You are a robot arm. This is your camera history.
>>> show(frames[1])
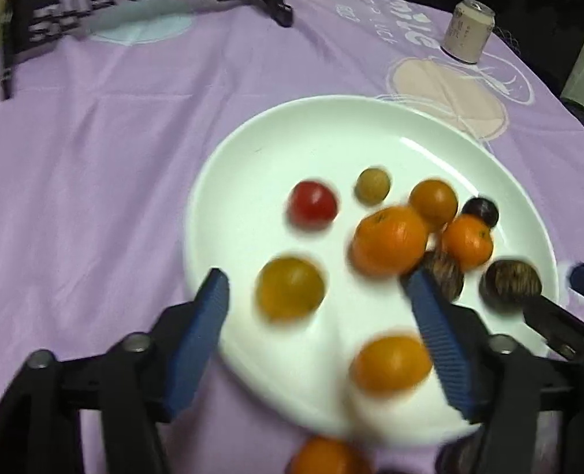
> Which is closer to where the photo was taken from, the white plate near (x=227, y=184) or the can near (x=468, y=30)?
the white plate
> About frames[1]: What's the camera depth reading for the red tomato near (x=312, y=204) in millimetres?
217 mm
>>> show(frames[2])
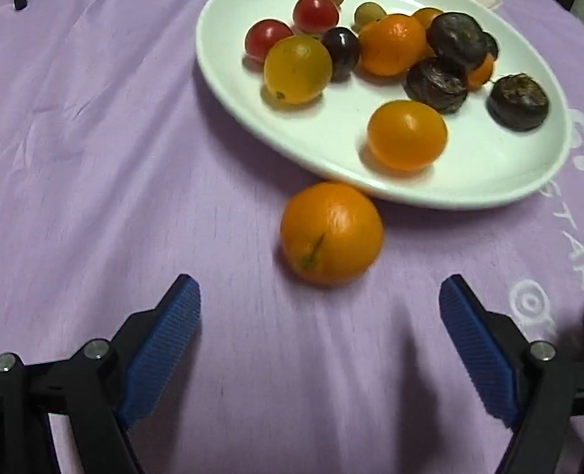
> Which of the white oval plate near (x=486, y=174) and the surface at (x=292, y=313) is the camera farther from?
the white oval plate near (x=486, y=174)
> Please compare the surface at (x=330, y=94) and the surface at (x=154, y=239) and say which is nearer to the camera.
the surface at (x=154, y=239)
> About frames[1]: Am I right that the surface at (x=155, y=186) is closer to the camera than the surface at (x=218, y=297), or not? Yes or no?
no
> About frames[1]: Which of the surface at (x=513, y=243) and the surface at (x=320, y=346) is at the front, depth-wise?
the surface at (x=320, y=346)
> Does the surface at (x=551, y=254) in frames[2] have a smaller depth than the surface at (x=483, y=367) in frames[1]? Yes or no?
no
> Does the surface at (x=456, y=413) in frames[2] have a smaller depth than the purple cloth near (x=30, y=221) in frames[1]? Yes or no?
yes
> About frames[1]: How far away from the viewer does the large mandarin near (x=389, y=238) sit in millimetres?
196 mm
